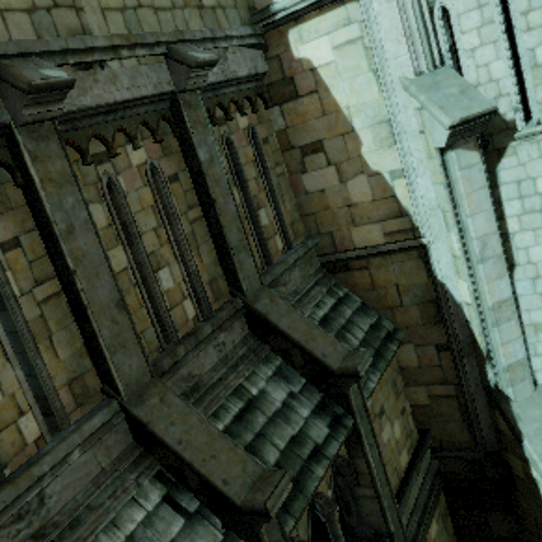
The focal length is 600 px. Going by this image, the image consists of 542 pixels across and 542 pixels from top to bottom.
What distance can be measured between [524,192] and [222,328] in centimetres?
587

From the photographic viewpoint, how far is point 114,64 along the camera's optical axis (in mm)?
7813

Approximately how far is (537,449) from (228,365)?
6014mm

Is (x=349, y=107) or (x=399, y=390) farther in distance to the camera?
(x=399, y=390)

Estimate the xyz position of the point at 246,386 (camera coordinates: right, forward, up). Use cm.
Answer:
(-40, 907, -177)

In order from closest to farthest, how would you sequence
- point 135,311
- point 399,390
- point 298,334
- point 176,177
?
1. point 135,311
2. point 176,177
3. point 298,334
4. point 399,390

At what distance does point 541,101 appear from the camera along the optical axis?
10.4 m

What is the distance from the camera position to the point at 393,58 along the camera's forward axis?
10.6m

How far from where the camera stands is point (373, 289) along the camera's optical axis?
41.4 feet

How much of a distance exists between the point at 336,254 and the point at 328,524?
210 inches

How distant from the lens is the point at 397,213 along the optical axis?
11839mm

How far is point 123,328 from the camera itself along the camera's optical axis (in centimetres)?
719

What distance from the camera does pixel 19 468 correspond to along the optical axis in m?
5.88

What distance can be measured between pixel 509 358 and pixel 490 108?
4.48m

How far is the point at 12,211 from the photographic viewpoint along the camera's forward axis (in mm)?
6355

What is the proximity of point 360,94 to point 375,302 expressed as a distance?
13.8 feet

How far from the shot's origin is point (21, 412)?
19.9 ft

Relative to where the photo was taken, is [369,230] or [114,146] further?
[369,230]

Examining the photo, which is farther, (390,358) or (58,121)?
(390,358)

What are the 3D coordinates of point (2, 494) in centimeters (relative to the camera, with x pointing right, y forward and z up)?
(-262, 552, -218)

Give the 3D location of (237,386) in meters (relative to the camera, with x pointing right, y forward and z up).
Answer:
(-0.54, 8.97, -1.75)

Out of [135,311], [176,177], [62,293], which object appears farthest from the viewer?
[176,177]

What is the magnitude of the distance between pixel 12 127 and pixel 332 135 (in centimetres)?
695
